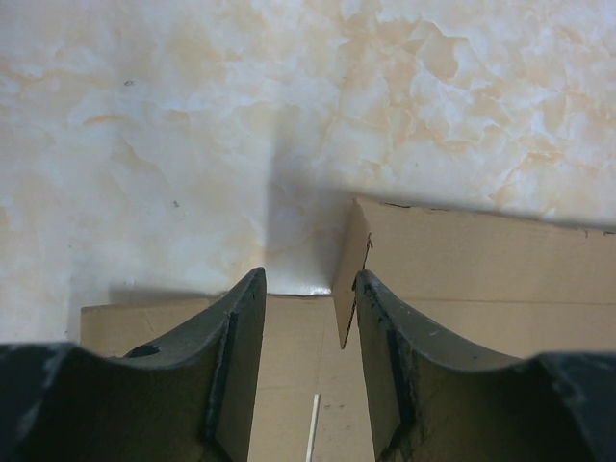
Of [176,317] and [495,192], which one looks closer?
[176,317]

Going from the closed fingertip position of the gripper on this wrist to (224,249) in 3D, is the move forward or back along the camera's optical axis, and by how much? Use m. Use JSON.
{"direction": "forward", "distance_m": 0.046}

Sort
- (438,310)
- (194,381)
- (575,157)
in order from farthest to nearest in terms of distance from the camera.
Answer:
(575,157), (438,310), (194,381)

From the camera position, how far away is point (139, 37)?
17.0 cm

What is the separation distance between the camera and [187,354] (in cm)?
7.1

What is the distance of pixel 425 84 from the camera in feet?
0.719

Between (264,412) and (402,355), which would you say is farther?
(264,412)

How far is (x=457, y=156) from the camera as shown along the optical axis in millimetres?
233

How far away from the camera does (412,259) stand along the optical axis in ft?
0.752

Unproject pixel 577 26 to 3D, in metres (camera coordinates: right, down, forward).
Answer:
(0.178, -0.137, 0.249)

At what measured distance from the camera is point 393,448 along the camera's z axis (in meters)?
0.085

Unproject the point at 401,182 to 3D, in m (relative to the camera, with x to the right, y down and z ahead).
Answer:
(0.053, -0.029, 0.223)

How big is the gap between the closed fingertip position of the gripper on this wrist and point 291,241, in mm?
60

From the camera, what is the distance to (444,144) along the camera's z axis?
22.9cm

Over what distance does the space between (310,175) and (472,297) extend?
140 mm

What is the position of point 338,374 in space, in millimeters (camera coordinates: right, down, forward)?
(15, 87, 227)

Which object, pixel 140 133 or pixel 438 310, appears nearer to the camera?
pixel 140 133

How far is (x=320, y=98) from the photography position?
0.659 feet

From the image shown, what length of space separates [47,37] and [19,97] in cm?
2.9

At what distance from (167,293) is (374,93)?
154mm

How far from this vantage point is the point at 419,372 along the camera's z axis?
64 mm

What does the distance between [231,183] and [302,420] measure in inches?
5.73

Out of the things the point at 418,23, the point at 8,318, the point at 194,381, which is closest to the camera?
the point at 194,381

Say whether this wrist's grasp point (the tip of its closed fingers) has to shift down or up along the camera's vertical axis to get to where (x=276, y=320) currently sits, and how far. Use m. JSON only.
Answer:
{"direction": "down", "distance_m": 0.031}

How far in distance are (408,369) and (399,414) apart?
13 millimetres

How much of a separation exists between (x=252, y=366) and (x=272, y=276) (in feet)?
0.293

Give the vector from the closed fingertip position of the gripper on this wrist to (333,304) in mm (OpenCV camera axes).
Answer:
(11, 23, 71)
